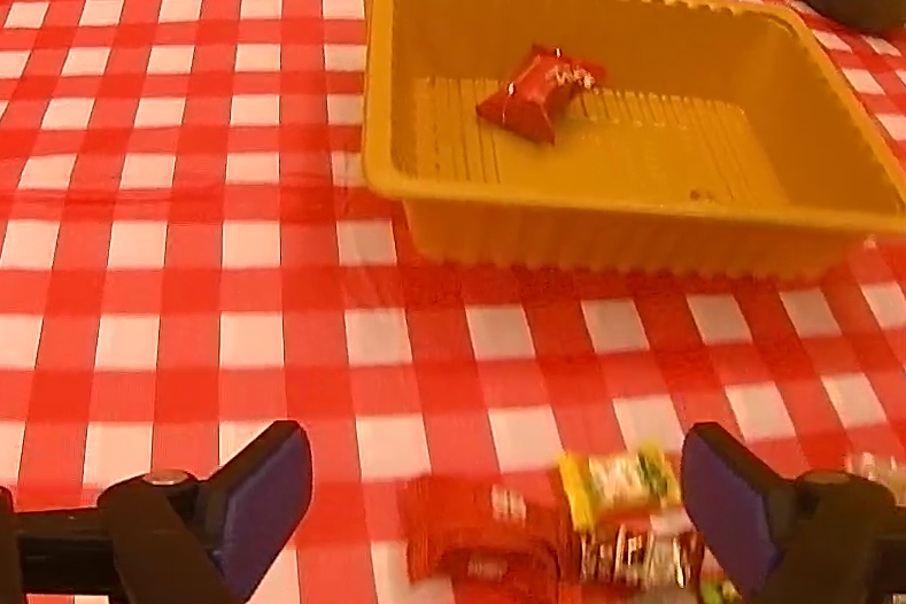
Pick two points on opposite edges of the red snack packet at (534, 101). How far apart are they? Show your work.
Real span ≈ 5.6 cm
Opposite edges: (510, 130), (571, 58)
Span in the image = √((571 - 510)² + (130 - 58)²) = 94 px
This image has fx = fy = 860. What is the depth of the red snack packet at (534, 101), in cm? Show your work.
Distance from the camera = focal length × real span / span in the image = 860 × 5.6 / 94 = 51.2 cm
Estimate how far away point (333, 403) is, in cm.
33.9
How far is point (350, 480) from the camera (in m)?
0.315
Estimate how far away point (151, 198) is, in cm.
40.0
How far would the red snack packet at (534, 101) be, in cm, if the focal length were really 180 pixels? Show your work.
Distance from the camera = focal length × real span / span in the image = 180 × 5.6 / 94 = 10.7 cm
